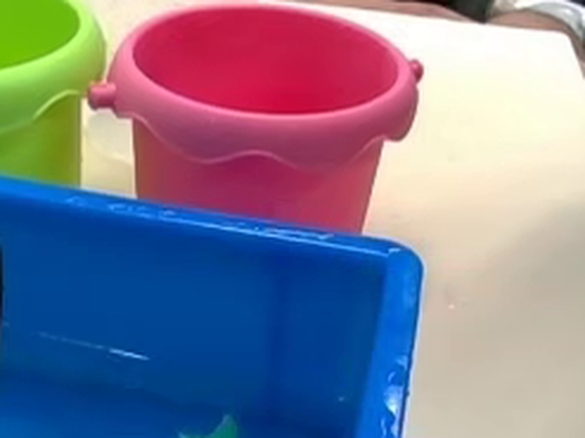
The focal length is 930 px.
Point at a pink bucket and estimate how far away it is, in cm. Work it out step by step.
Position in the image: (266, 129)
Edge pixels: (100, 83), (406, 134)
Apparent span = √((406 - 100)² + (134 - 83)²) = 310 px
Physical span ≈ 11.1 cm
Distance from the camera = focal length · physical span / apparent span = 930 · 11.1 / 310 = 33.3 cm
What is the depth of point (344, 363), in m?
0.282
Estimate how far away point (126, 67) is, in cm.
33.2
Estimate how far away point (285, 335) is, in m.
0.283
